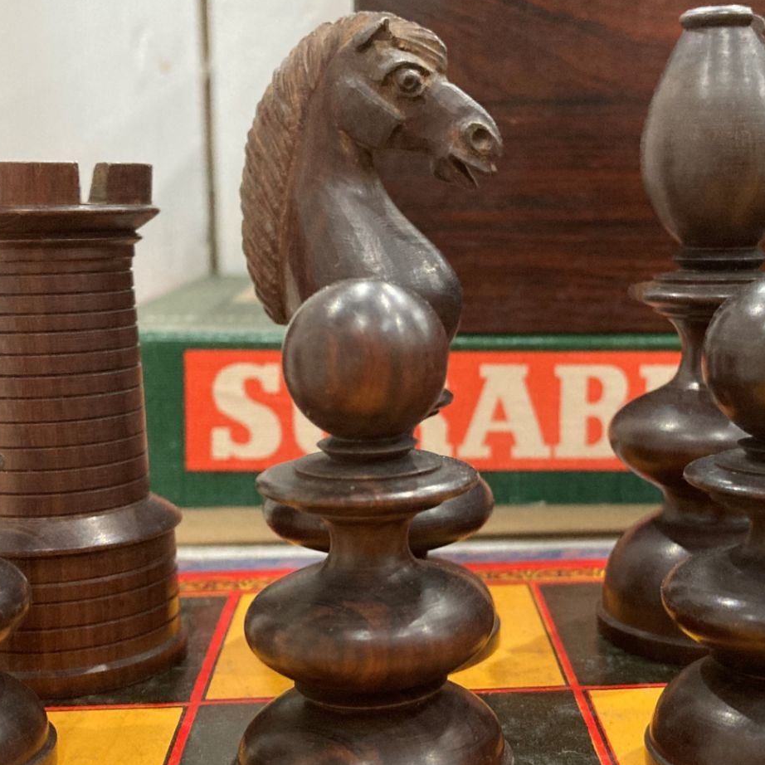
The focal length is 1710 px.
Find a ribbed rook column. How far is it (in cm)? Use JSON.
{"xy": [64, 421], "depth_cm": 21.4}
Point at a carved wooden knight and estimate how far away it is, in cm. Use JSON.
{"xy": [346, 203], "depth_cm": 21.8}
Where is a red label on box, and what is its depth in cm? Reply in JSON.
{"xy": [481, 411], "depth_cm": 29.6}
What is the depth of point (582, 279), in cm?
29.6
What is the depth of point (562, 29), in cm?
28.8
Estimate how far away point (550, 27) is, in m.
0.288
